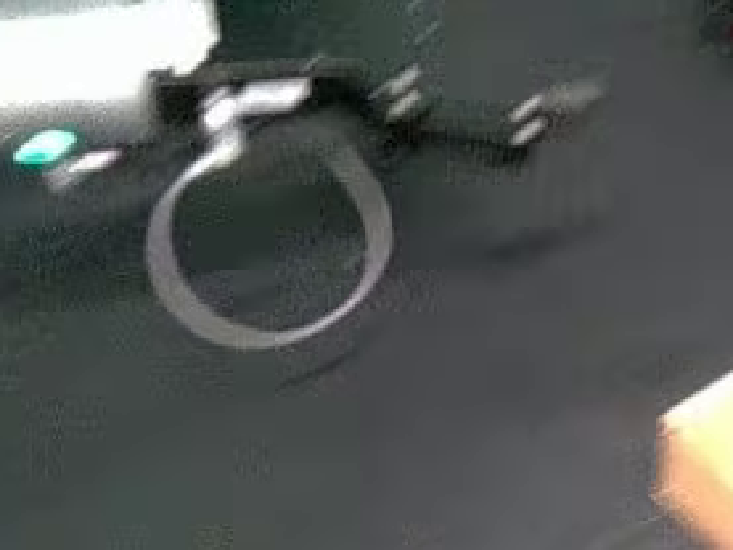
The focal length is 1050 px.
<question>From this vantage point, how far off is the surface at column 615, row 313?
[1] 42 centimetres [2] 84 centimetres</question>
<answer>[1]</answer>
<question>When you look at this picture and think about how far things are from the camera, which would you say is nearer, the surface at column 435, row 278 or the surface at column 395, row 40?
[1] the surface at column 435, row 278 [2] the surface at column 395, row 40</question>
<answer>[2]</answer>
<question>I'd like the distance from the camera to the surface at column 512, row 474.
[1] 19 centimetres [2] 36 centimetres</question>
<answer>[2]</answer>
